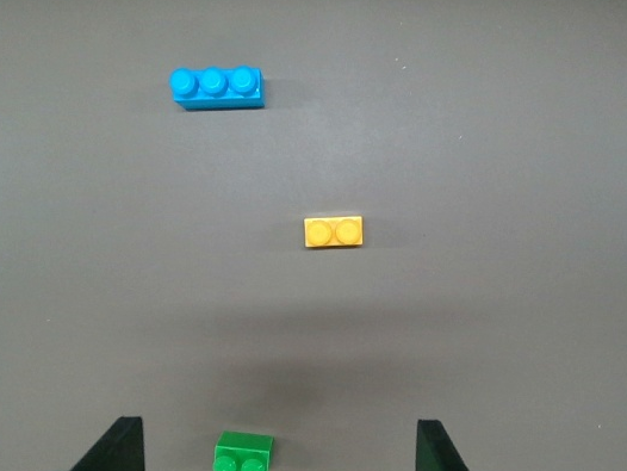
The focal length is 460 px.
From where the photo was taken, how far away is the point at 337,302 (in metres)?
0.54

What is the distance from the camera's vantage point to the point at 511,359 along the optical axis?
54.4 centimetres

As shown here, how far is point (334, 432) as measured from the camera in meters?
0.55

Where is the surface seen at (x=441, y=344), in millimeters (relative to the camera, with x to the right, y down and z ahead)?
(152, 129, 544)

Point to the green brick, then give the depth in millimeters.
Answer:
(243, 456), 514 millimeters

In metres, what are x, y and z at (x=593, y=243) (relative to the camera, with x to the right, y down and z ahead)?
(0.325, 0.010, 0.535)

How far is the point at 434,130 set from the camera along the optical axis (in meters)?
0.53

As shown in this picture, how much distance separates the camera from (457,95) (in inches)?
20.84

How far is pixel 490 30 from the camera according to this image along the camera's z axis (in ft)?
1.72

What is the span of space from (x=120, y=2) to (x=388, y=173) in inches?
14.17

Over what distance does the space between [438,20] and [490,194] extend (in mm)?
204

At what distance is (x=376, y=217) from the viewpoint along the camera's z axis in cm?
53.8

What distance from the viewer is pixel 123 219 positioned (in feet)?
1.78

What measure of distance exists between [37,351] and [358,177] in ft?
1.45

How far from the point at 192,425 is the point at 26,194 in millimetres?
340
